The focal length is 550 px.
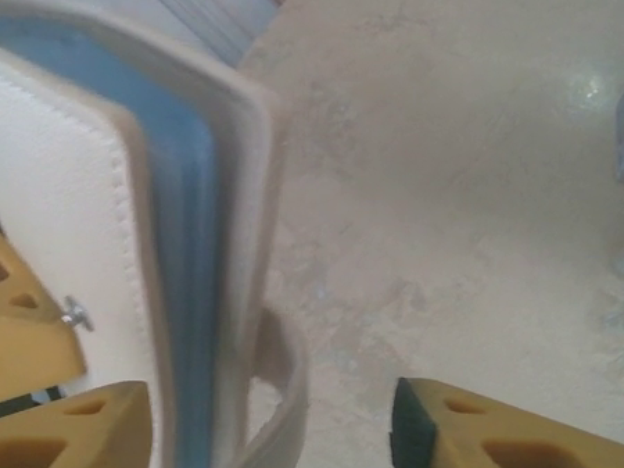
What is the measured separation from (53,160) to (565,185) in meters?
0.326

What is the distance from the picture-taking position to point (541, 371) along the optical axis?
304mm

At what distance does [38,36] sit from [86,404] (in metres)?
0.069

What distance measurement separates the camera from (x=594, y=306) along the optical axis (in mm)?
304

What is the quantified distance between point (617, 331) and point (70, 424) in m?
0.290

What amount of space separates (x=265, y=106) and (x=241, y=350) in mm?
44

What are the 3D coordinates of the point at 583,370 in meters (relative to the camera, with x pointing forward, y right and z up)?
(0.293, 0.139, -0.069)

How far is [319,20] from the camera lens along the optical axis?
592 mm

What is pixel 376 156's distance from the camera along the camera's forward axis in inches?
17.64

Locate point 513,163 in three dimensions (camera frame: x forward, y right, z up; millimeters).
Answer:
(370, 133, 47)

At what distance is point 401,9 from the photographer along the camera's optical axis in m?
0.515

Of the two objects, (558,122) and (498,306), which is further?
(558,122)

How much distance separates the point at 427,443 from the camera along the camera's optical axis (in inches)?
3.06

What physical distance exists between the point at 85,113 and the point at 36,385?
0.087 meters

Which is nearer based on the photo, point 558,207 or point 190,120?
point 190,120

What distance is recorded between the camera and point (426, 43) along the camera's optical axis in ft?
1.555

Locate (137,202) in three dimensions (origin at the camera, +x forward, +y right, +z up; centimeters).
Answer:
(7.3, -2.4, 0.4)

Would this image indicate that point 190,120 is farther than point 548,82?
No

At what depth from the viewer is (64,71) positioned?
0.291 feet

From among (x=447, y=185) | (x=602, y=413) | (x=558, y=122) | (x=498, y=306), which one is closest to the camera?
(x=602, y=413)

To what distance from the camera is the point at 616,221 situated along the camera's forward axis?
1.037ft

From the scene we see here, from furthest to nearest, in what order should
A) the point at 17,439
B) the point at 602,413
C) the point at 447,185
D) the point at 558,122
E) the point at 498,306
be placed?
the point at 447,185 > the point at 558,122 > the point at 498,306 > the point at 602,413 > the point at 17,439

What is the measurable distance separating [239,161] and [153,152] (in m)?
0.013
